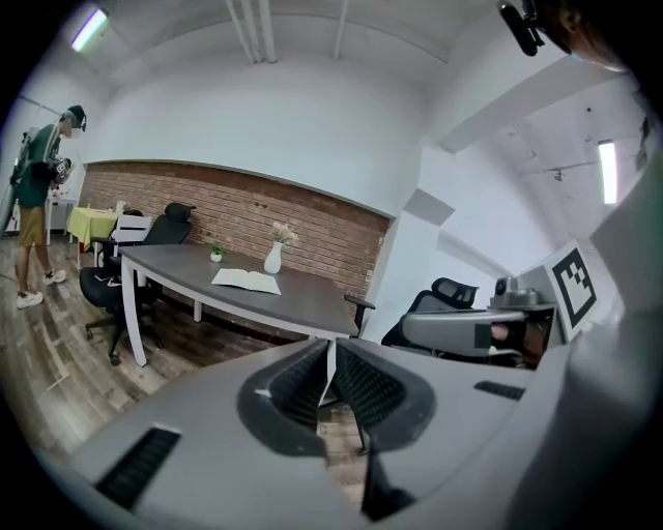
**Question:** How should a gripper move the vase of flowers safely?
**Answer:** Grip the vase gently around its body and keep it upright so it doesn't tip or break.

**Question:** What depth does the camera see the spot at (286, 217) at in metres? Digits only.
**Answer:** 1.26

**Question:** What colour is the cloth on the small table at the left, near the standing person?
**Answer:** Yellow-green

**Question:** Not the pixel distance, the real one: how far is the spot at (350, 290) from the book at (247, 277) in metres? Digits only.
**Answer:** 0.91

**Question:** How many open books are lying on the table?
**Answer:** One

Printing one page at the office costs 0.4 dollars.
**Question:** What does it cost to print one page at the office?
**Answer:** 0.4 dollars

